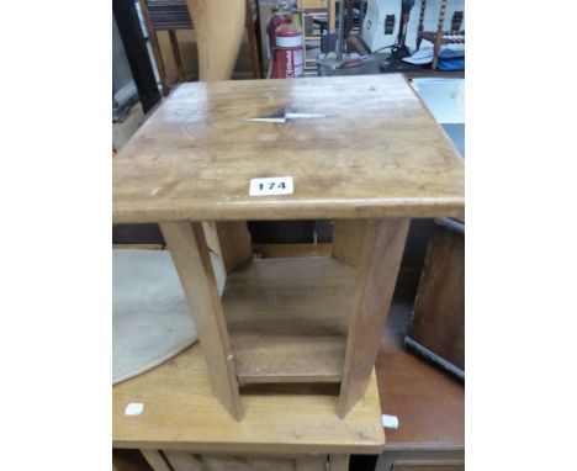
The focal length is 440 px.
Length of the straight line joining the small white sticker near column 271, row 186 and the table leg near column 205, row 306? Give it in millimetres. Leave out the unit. 230
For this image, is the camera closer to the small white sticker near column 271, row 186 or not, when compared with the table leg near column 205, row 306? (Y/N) Y
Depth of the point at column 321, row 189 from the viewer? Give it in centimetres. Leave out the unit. 44.9
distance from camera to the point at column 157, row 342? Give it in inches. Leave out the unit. 35.1
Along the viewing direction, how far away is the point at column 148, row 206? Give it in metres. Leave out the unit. 0.446
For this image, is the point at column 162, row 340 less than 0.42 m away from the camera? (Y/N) N
